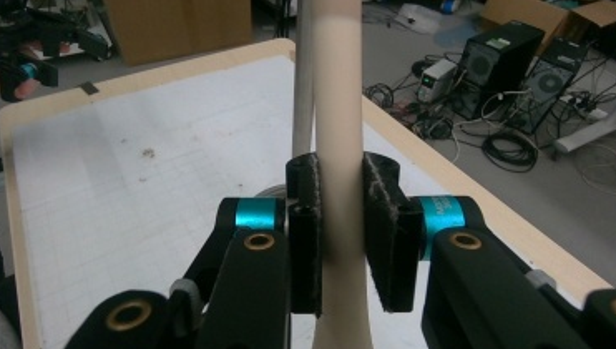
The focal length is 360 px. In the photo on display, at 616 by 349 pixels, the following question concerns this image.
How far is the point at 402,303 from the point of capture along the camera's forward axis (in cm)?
8.1

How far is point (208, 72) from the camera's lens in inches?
27.80

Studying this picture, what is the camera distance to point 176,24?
6.289 feet

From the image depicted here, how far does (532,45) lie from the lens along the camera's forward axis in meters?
1.60

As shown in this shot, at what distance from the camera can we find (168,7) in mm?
1842

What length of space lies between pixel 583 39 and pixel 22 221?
8.847 feet

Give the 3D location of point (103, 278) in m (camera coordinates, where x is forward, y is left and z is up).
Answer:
(0.394, 0.226, -0.115)

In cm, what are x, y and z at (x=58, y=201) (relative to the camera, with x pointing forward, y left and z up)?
(46.4, 32.6, -3.6)

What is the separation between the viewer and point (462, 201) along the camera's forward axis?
82 mm

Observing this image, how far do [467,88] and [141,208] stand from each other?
158.4 centimetres

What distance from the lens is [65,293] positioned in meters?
0.38

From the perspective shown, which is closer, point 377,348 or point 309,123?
point 309,123

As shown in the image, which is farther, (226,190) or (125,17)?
(125,17)

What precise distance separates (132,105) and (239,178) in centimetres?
26.7

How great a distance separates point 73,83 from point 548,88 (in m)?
2.21

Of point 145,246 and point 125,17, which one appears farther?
point 125,17

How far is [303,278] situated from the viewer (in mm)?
78

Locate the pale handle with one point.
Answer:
(339, 97)
